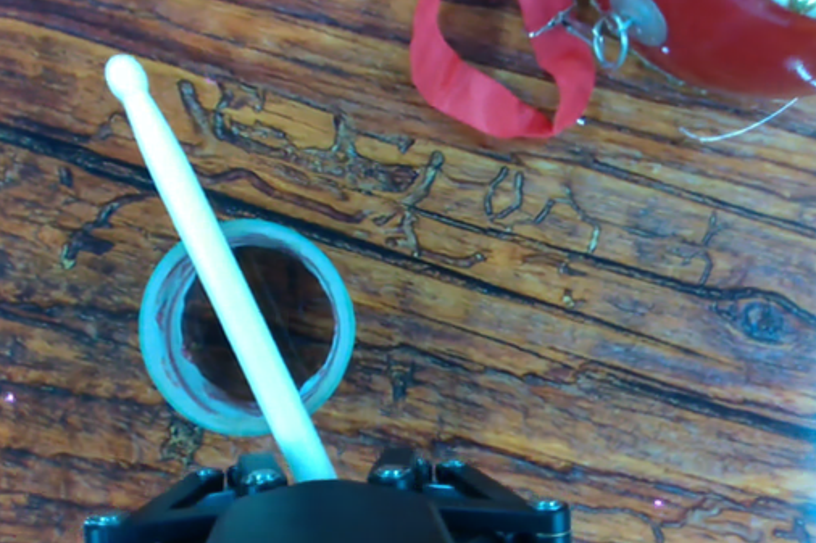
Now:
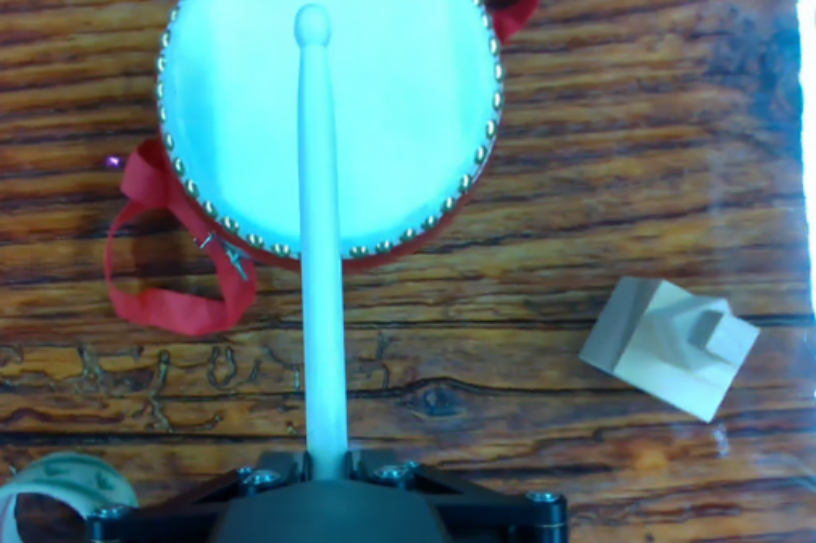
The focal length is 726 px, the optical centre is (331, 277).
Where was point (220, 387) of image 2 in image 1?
[494, 219]
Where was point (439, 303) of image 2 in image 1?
[796, 200]
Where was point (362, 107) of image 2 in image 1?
out of view
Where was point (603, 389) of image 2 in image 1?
out of view
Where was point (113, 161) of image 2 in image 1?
out of view
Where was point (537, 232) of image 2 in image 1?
out of view
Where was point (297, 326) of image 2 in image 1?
[615, 173]
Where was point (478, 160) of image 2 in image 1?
out of view
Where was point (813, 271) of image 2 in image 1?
out of view
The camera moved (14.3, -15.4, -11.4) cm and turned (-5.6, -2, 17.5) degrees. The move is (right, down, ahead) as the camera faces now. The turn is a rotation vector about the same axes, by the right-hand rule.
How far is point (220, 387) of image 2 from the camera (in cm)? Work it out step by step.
In image 1: (494, 219)
Lens distortion: small
With the camera's turn undone = (494, 219) rotated by (5.6, 2, -17.5) degrees = (487, 95)
Disparity in y = 95 − 387 = -292 px
Pixels from centre = 95 − 277 = -182 px
Depth = (focal length × move down − pixels from centre × move ahead) ÷ disparity = (726 × (-15.4) − (-182) × (-11.4)) ÷ (-292) = (-11180.4 − 2074.8) ÷ (-292) = -13255.2 ÷ (-292) = 45.4 cm
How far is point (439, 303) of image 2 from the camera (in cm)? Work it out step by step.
In image 1: (796, 200)
Lens distortion: small
With the camera's turn undone = (796, 200) rotated by (5.6, 2, -17.5) degrees = (786, -22)
Disparity in x = 786 − 439 = 347 px
Pixels from centre = 786 − 331 = 455 px
Depth = (focal length × move right − pixels from centre × move ahead) ÷ disparity = (726 × 14.3 − 455 × (-11.4)) ÷ 347 = (10381.8 − (-5187)) ÷ 347 = 15568.8 ÷ 347 = 44.9 cm
